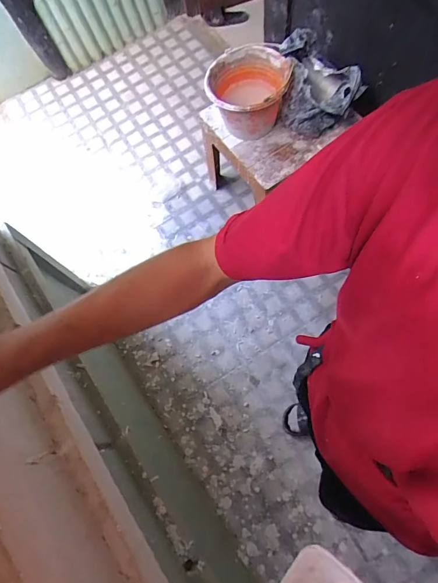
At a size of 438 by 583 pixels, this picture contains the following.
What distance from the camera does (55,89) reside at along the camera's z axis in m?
2.057

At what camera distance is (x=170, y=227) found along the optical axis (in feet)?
6.029

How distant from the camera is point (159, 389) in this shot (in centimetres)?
157.2

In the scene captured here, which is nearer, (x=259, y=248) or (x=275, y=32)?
(x=259, y=248)

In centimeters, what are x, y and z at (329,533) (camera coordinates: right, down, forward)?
(38.0, 83.0, 129.4)

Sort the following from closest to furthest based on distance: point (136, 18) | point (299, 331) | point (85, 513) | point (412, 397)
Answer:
point (412, 397)
point (85, 513)
point (299, 331)
point (136, 18)

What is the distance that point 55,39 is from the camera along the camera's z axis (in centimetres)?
191.9

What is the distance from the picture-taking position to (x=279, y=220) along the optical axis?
1.081ft

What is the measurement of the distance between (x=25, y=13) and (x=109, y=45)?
17.84 inches

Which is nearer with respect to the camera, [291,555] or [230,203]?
[291,555]

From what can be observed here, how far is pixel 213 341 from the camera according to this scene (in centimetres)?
162.6

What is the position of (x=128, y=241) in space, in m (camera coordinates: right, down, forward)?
(-0.432, -0.238, 1.804)

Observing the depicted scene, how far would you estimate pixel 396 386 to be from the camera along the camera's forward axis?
0.944ft

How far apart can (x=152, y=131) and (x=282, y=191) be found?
1.882 metres

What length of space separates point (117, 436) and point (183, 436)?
552 millimetres

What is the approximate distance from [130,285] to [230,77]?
1.190 metres

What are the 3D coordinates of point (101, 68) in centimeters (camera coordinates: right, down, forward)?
(-65.4, -123.8, 209.4)

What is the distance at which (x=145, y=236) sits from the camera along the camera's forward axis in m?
1.815

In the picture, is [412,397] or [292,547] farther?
[292,547]

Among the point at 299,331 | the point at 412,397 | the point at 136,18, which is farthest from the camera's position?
the point at 136,18

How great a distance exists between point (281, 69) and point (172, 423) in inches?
52.37

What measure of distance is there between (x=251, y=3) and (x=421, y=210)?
2275mm

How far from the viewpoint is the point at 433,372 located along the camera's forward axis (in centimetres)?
25.1
